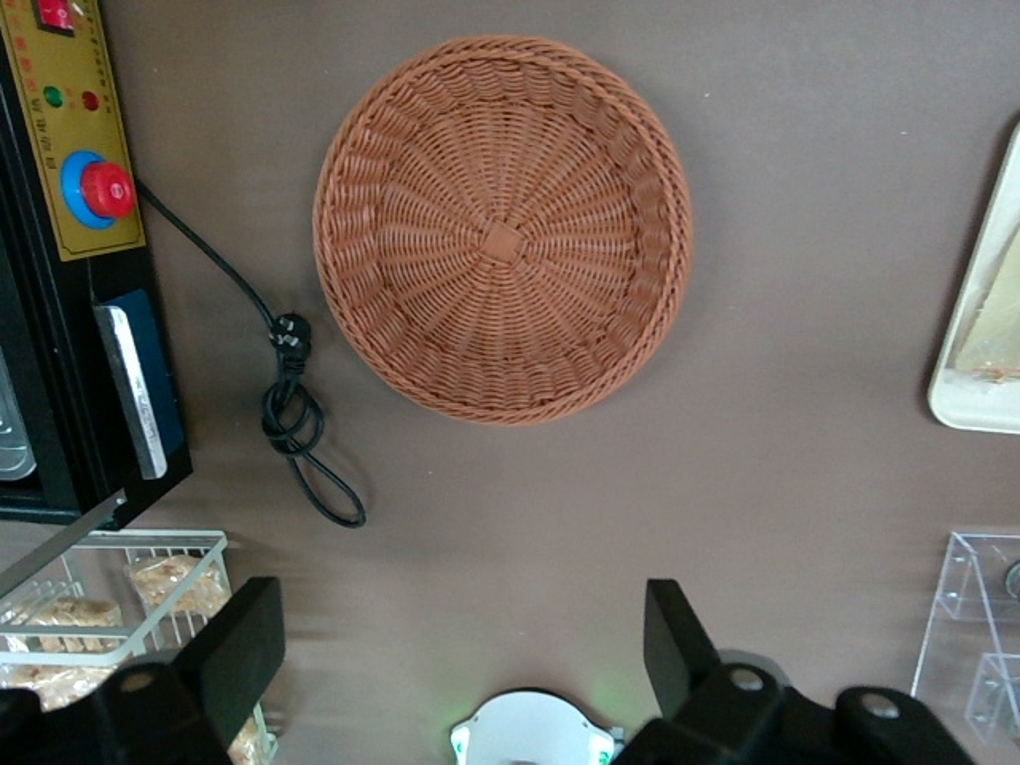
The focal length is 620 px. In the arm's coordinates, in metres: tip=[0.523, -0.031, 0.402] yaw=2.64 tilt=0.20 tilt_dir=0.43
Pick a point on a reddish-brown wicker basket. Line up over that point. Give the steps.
Reddish-brown wicker basket: pixel (502, 246)
Where the gripper would land: (551, 307)
Error right in the picture ≈ -0.041 m
Error up in the picture ≈ 0.052 m
Picture right, in the arm's axes = (cos(yaw), sin(yaw)) = (cos(2.64), sin(2.64)) = (-0.877, 0.481)
Picture up, in the arm's axes = (-sin(yaw), cos(yaw)) = (-0.481, -0.877)
Move = error right × picture right + error up × picture up = -0.041 × (-0.877, 0.481) + 0.052 × (-0.481, -0.877) = (0.011, -0.065) m
Goal = tip + move = (0.523, -0.031) + (0.011, -0.065) = (0.534, -0.096) m
Distance to move = √(0.011² + (-0.065)²) = 0.066 m
Lined up to begin with (within 0.02 m)? 0.066 ≥ 0.02, so no
